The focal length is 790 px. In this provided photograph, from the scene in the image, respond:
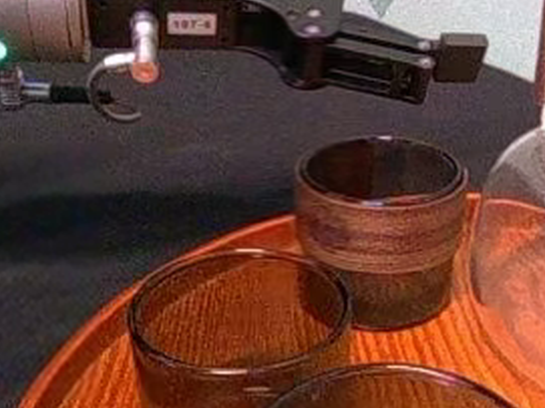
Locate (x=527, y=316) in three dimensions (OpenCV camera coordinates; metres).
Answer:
(0.091, 0.040, 0.274)

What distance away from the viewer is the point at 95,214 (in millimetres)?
450

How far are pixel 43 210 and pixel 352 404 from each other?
0.307 m

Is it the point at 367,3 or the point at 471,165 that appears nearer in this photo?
the point at 471,165

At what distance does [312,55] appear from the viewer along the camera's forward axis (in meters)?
0.304

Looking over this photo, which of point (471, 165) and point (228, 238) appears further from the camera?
point (471, 165)

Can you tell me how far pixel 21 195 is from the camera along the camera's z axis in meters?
0.474

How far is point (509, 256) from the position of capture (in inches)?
11.02

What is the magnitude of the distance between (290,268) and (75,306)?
137 mm

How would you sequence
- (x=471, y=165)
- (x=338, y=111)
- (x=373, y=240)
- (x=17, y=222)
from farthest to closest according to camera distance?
1. (x=338, y=111)
2. (x=471, y=165)
3. (x=17, y=222)
4. (x=373, y=240)

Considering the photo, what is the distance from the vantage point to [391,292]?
0.316m

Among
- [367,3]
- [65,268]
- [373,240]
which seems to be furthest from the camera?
[367,3]

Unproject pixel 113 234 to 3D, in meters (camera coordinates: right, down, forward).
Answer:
(-0.082, 0.016, 0.426)

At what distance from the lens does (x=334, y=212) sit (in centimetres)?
30.8

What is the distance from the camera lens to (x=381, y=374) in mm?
186

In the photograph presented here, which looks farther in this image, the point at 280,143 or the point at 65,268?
the point at 280,143

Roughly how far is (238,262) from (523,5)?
0.455 metres

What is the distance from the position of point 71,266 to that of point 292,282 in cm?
16.5

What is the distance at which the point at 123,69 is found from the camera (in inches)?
11.91

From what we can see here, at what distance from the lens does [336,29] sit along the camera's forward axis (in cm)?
30.3

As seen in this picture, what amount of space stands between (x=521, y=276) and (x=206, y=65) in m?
0.466

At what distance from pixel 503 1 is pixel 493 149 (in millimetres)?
201

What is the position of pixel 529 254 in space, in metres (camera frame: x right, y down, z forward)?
(0.091, 0.018, 0.272)
